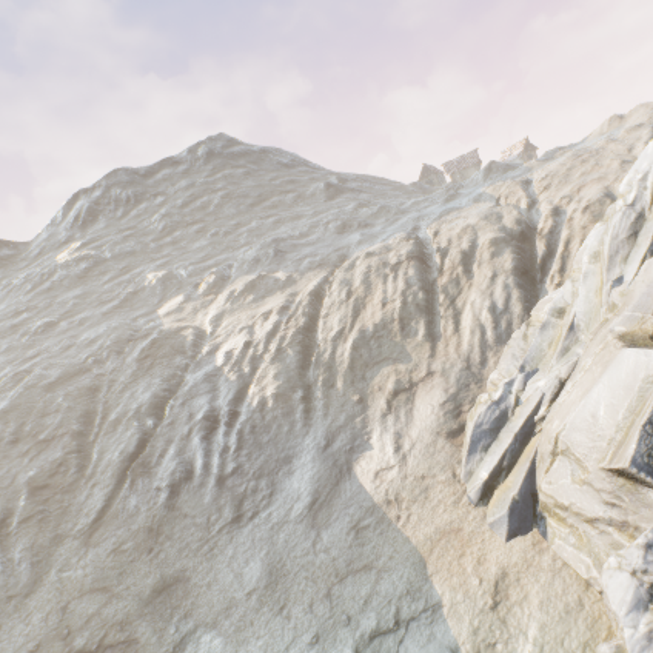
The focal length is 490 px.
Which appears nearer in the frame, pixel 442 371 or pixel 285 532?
pixel 285 532

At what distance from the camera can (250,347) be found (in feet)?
128

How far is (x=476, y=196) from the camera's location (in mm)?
50042

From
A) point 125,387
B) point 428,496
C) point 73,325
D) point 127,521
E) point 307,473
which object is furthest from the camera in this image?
point 73,325

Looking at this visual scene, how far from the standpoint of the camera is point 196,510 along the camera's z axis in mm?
26026

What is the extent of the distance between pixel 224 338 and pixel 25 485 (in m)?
16.9

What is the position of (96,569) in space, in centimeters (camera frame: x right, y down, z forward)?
(-1110, 1194, 2471)

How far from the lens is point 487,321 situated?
2740cm

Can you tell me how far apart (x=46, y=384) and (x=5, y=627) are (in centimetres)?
2380

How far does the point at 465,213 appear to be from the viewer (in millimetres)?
43875

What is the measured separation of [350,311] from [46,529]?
73.9ft

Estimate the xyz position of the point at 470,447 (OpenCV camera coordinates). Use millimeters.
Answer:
(6405, 5382, 20863)

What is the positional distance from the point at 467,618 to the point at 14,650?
19.7m

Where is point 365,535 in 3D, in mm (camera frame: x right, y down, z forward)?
(1717, 8902, 20275)

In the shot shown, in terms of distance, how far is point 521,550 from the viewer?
15595 millimetres

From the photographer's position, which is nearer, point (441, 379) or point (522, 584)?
point (522, 584)

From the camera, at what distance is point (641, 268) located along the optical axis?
1697 centimetres

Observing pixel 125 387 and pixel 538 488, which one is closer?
pixel 538 488

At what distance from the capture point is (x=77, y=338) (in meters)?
54.1

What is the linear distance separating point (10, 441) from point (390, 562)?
3146 cm

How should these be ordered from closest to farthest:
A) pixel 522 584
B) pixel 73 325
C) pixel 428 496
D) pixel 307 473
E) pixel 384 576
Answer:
pixel 522 584
pixel 384 576
pixel 428 496
pixel 307 473
pixel 73 325

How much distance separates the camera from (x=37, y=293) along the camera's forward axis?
73.8 m

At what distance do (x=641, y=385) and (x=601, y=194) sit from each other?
20009 millimetres
